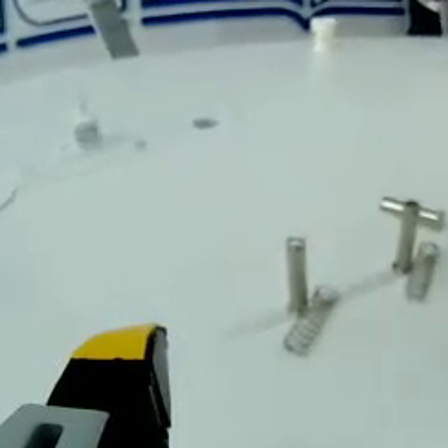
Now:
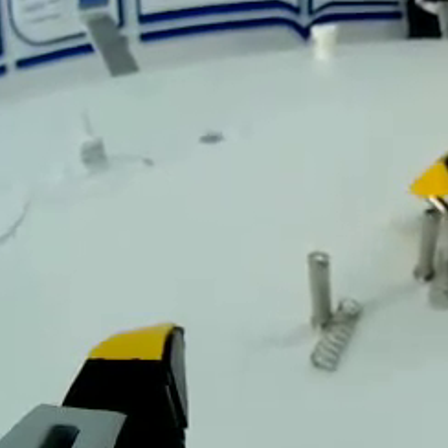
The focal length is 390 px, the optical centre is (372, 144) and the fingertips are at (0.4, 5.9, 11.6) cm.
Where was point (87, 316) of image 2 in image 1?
[71, 296]
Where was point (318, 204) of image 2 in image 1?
[302, 193]
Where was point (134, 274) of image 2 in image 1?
[120, 256]
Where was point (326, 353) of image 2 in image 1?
[300, 338]
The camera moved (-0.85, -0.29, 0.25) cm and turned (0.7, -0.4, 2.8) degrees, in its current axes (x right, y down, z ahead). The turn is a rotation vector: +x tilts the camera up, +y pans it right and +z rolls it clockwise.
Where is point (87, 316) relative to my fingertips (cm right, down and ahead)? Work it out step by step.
In image 1: (71, 296)
Lens distortion: too large to triangulate
Depth ≈ 20.5 cm
Right of the camera ≈ -20.6 cm
Down from the camera ≈ 12.4 cm
From the fingertips = (right, down, depth) - fingertips = (-20.6, 12.4, 20.5) - (0.4, 5.9, 11.6) = (-21.0, 6.5, 8.9) cm
Between the fingers? no
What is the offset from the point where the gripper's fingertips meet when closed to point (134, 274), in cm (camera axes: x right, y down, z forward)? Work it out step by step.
In image 1: (120, 256)
Lens distortion: too large to triangulate
Depth ≈ 25.6 cm
Right of the camera ≈ -18.9 cm
Down from the camera ≈ 10.3 cm
From the fingertips = (right, down, depth) - fingertips = (-18.9, 10.3, 25.6) - (0.4, 5.9, 11.6) = (-19.3, 4.4, 14.0) cm
Between the fingers? no
